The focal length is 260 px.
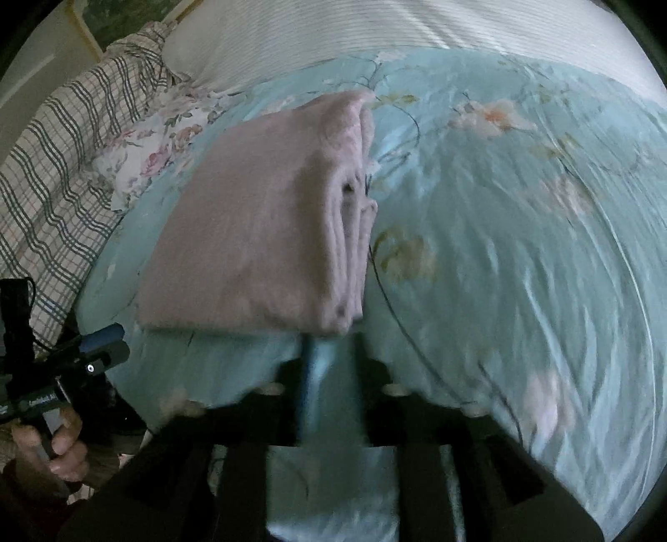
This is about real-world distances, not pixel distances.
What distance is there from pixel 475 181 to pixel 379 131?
0.490 feet

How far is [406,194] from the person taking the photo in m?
0.20

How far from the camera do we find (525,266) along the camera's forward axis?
113mm

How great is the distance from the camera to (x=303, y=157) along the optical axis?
0.20m

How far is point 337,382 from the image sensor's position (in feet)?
0.44

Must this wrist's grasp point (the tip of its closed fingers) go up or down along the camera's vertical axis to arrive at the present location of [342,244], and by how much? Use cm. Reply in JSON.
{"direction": "up", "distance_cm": 5.3}

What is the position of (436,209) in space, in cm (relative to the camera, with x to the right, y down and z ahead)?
(7.6, -4.9, 17.4)

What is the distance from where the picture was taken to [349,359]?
0.14 meters

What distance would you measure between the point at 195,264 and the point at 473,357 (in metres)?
0.19

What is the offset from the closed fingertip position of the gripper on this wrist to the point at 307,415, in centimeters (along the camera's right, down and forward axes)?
(-1.5, 4.2, 0.1)

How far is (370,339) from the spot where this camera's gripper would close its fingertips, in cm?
2.4

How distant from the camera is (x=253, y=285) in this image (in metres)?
0.15

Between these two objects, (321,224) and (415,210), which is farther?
(415,210)

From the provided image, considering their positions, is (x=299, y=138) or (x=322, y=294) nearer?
(x=322, y=294)

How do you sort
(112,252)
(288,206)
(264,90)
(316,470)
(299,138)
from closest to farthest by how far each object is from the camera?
(316,470) < (288,206) < (299,138) < (112,252) < (264,90)

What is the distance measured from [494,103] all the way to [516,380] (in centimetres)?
31.8

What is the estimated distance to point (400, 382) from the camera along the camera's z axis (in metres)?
0.12

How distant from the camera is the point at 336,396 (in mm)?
131

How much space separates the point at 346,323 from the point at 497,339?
0.266 feet

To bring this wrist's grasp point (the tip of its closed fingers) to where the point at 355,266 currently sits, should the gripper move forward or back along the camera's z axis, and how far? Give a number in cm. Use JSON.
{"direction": "forward", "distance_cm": 2.5}

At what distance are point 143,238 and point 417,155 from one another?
1.367ft

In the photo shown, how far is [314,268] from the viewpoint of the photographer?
0.13m

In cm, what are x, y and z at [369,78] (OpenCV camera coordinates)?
(6.3, -32.9, 33.5)

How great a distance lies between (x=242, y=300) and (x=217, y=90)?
724 mm

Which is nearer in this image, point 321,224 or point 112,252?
point 321,224

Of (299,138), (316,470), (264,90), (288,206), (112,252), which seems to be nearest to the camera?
(316,470)

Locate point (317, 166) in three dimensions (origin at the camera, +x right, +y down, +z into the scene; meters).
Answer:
(-0.011, -0.079, 0.173)
